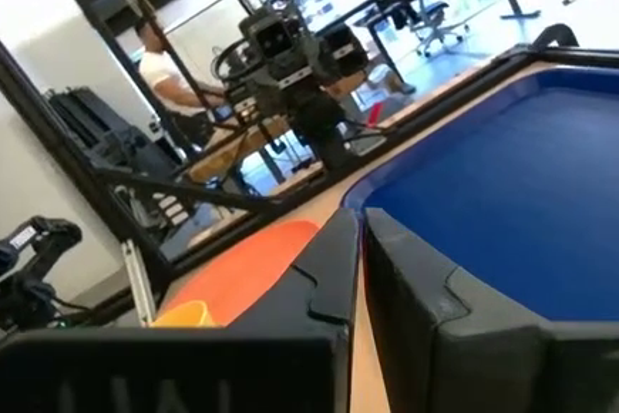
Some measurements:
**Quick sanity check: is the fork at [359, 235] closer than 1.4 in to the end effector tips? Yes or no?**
yes

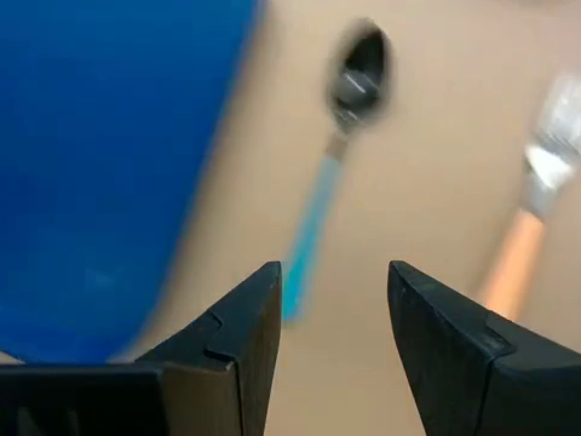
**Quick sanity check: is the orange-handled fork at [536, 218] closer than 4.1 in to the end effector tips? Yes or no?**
no

